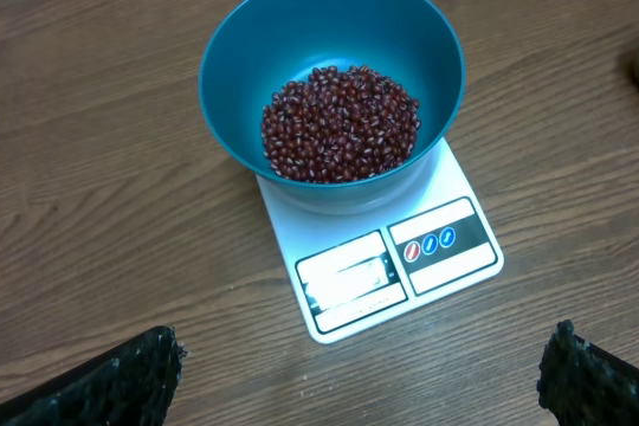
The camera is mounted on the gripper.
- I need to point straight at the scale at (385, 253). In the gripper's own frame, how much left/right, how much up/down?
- 1.4 centimeters right; 7.9 centimeters down.
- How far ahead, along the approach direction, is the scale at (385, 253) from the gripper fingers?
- 17.0 centimeters.
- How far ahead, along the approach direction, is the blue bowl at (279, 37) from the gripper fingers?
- 24.8 centimeters.
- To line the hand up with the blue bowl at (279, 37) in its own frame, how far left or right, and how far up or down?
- 6.6 centimeters left; 6.4 centimeters up.
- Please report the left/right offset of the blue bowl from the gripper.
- 6.6 centimeters left.
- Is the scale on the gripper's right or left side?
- Right.
